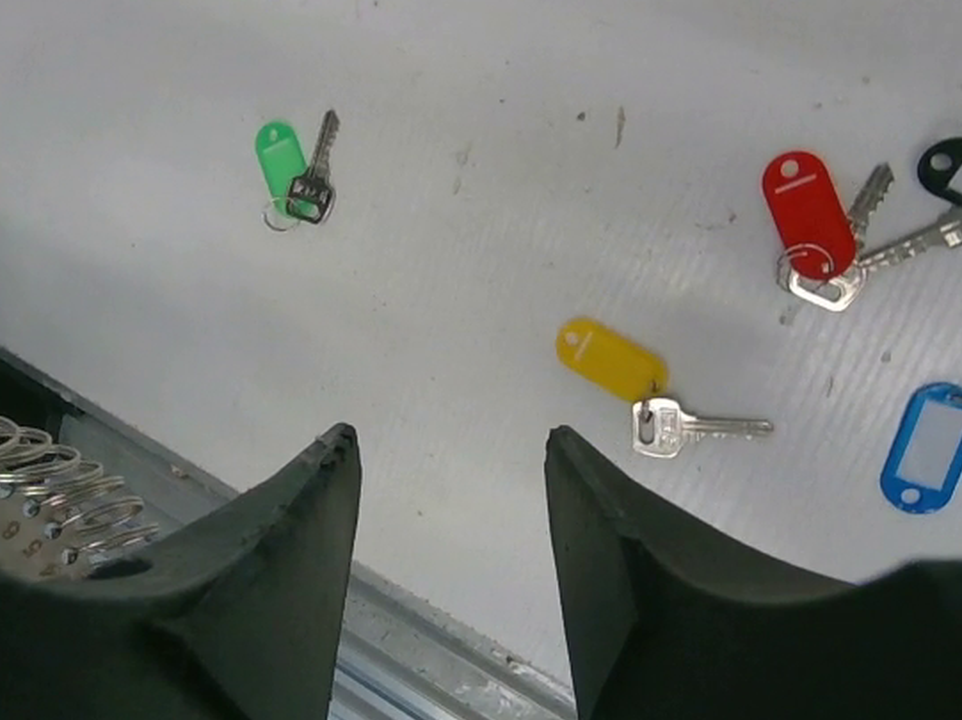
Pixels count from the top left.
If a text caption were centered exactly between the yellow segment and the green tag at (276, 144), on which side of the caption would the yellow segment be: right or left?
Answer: right
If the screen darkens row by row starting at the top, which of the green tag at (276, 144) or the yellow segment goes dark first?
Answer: the green tag
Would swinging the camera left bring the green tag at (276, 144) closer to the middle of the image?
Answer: yes
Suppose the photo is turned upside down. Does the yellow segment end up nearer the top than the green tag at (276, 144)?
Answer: yes
